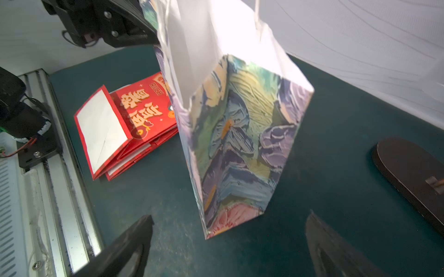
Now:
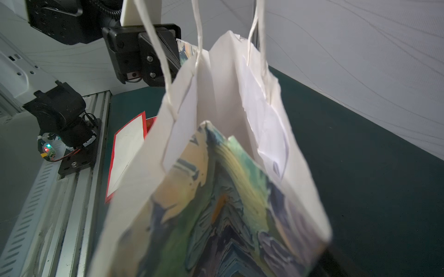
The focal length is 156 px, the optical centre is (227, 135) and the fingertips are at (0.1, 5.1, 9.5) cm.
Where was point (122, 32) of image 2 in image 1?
out of view
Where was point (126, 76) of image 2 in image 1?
[84, 38]
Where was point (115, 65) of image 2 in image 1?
[68, 26]
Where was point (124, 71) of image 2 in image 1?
[82, 33]
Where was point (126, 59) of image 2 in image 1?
[81, 18]
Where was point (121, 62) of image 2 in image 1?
[76, 22]
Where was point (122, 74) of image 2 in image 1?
[80, 37]
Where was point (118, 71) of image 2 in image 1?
[75, 34]
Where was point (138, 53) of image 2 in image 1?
[92, 9]
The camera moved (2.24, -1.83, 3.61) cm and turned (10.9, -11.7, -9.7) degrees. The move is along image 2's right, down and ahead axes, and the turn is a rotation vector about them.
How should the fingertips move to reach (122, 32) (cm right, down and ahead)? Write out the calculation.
In image 1: out of view, so can't triangulate
Depth: about 19.2 cm
Right of the camera: about -13.0 cm
Down from the camera: about -11.8 cm
Offset = (right, down, depth) - fingertips = (-13.0, -11.8, 19.2) - (0.1, 5.1, 9.5) = (-13.1, -16.9, 9.7) cm
Would the fingertips close on that exact spot? no
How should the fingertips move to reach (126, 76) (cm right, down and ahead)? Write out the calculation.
In image 1: (84, 38)
Lens distortion: small
Corrected for the turn = (84, 38) rotated by (-10.9, 11.7, 9.7) degrees = (155, 69)
Disparity in x = 155 - 126 = 29 px
Pixels from centre = 155 - 227 = -72 px
Depth = (focal length * move right - pixels from centre * move ahead) / disparity = (156 * 2.24 - (-72) * 3.61) / 29 = (349.44 - (-259.92)) / 29 = 609.36 / 29 = 21.0 cm
Right of the camera: about -13.7 cm
Down from the camera: about -7.4 cm
Offset = (right, down, depth) - fingertips = (-13.7, -7.4, 21.0) - (0.1, 5.1, 9.5) = (-13.8, -12.5, 11.5) cm
Would the fingertips close on that exact spot? no
